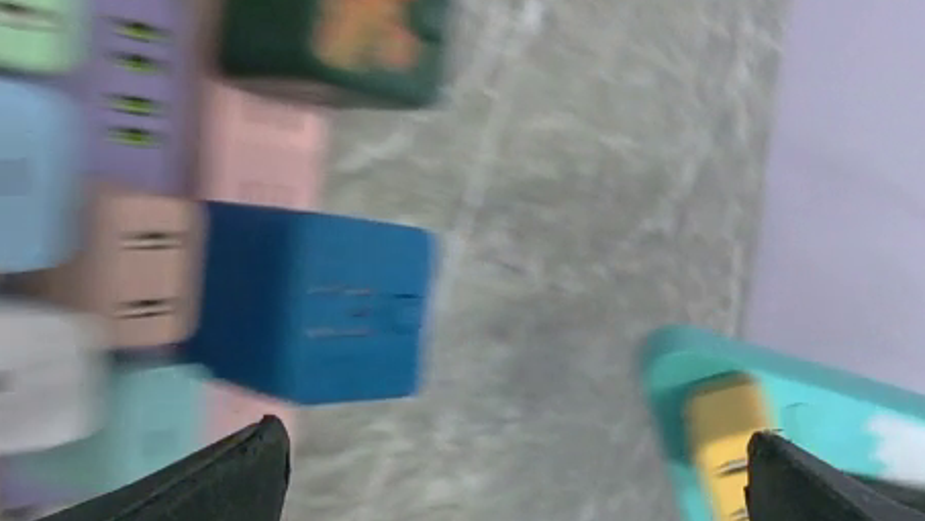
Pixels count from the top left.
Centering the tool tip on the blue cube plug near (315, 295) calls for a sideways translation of six centimetres to the left.
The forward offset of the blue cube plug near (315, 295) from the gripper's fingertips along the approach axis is eight centimetres.
